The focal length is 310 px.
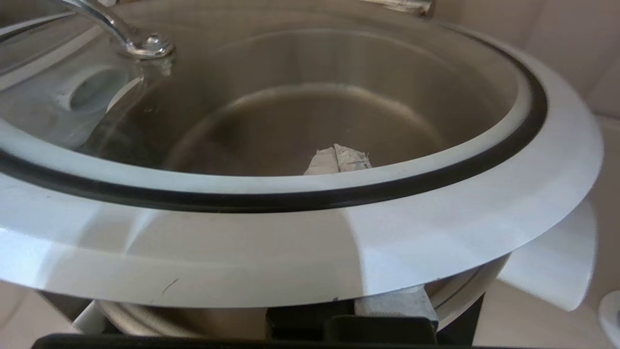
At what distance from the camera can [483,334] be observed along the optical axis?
23.9 cm

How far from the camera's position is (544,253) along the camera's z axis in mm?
163

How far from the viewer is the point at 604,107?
0.32 m

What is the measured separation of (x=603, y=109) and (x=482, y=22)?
0.15 meters

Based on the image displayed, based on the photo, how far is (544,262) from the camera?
163mm

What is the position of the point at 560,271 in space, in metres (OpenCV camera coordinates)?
(0.129, 0.050, 0.160)

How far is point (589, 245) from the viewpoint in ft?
0.52

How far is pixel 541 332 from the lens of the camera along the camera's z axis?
236mm

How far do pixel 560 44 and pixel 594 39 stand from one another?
0.02m

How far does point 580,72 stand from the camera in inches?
12.06

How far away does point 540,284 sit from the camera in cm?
16.6

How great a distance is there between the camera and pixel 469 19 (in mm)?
326

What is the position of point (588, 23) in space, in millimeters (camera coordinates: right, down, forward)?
(250, -137, 277)

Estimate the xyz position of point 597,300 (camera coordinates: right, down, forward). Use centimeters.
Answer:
(22.3, 9.7, 24.0)
